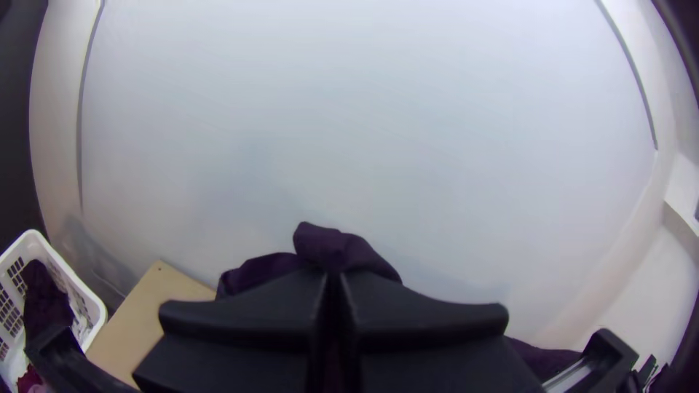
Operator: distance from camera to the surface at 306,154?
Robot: 16.5 inches
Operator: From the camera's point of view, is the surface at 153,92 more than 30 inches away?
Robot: No
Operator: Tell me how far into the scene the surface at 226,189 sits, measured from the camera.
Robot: 17.9 inches
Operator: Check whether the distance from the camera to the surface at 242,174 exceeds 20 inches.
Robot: No
